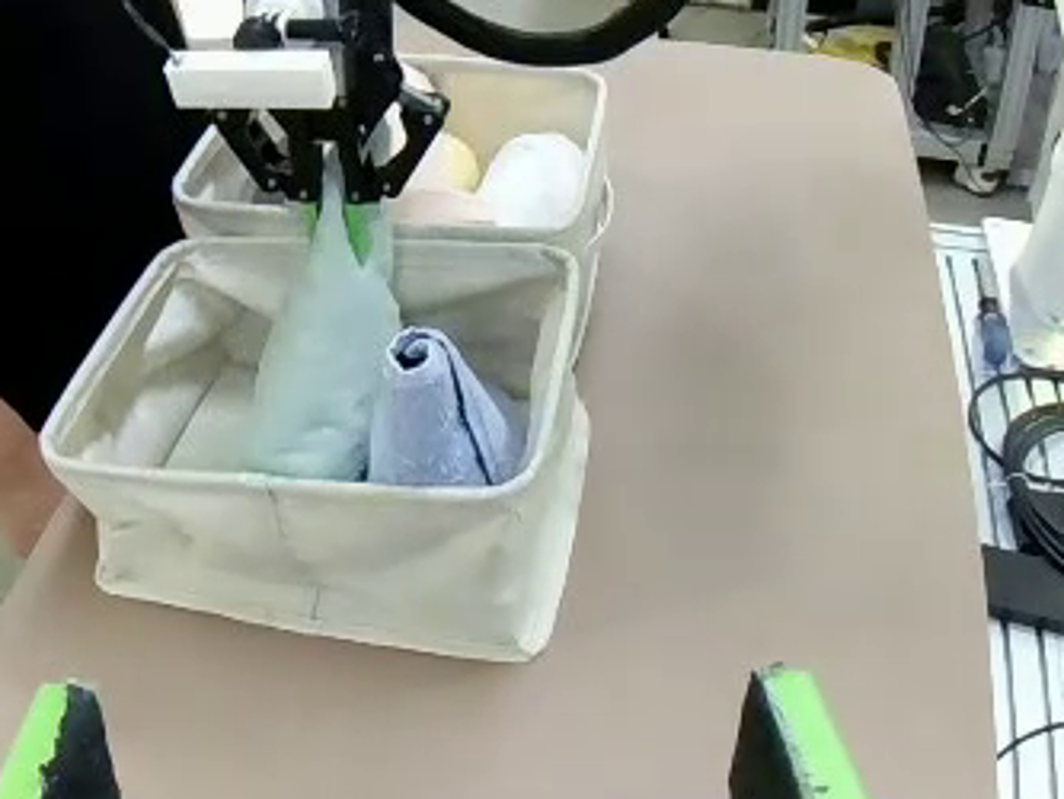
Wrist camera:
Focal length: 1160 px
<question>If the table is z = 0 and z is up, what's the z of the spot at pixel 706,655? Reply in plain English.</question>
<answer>It's 0.0 inches up.</answer>
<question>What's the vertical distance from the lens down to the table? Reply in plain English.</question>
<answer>The camera is at 21.6 inches.</answer>
